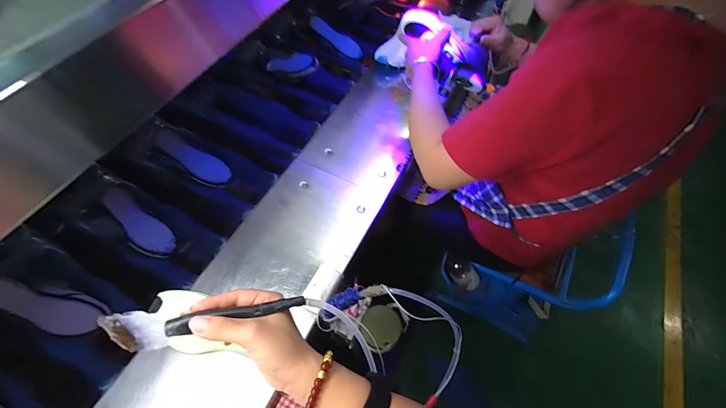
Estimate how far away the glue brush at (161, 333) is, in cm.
29.7
